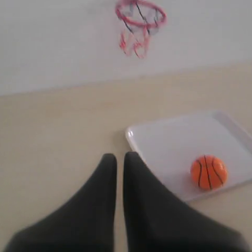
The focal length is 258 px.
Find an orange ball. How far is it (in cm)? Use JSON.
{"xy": [209, 171], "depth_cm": 43.2}
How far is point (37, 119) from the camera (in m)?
0.58
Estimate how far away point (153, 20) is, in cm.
61.4
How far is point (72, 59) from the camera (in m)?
0.62
